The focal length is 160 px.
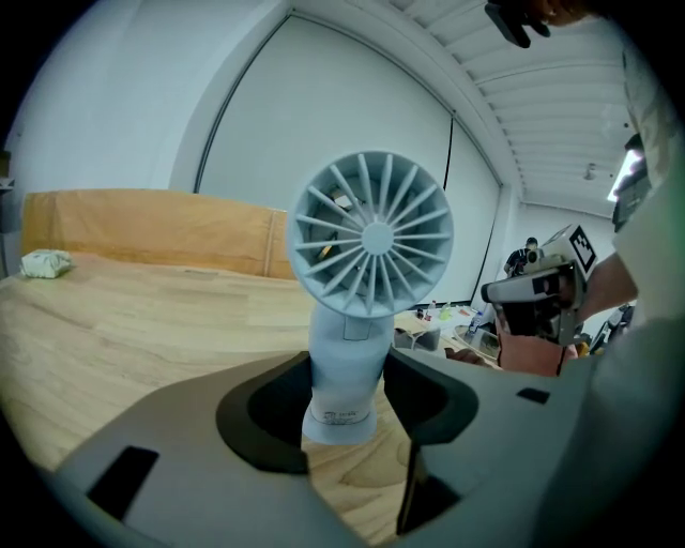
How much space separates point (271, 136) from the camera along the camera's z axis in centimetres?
67.5

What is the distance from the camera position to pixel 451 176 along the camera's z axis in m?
1.31

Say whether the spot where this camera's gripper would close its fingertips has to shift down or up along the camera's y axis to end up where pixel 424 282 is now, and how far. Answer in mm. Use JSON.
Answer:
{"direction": "up", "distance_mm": 50}

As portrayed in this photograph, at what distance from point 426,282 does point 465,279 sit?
2583 millimetres

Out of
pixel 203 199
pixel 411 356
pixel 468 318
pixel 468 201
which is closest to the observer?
pixel 411 356

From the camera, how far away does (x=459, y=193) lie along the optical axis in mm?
1436

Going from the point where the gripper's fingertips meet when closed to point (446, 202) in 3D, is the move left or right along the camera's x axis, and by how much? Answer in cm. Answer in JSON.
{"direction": "right", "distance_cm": 3.1}

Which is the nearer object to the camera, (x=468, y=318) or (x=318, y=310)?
(x=318, y=310)

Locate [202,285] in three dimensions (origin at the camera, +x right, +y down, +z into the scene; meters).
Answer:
(-0.408, 0.035, 0.378)

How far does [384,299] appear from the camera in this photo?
6.6 centimetres

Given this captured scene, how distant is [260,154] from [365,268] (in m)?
0.99

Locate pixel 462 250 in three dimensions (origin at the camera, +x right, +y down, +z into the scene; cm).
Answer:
(148.2, -27.7, 175.4)

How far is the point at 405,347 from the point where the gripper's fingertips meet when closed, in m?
0.20

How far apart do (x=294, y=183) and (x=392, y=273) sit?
948 millimetres

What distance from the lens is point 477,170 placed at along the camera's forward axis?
5.010ft

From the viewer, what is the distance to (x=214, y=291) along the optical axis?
366 mm

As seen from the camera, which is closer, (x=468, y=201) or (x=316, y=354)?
(x=316, y=354)

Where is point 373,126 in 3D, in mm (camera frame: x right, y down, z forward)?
(194, -1001, 872)

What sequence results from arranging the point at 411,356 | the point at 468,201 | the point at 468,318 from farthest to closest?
the point at 468,318
the point at 468,201
the point at 411,356

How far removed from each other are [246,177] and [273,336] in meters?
0.83

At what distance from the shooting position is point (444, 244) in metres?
0.06

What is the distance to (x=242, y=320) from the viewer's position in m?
0.29

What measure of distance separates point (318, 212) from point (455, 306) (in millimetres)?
2650

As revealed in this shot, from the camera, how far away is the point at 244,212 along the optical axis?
526 millimetres

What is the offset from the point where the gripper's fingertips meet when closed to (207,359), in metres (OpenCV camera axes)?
(-0.206, 0.071, 0.065)

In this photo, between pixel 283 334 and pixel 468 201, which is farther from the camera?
pixel 468 201

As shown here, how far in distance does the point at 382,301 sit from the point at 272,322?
1.056 ft
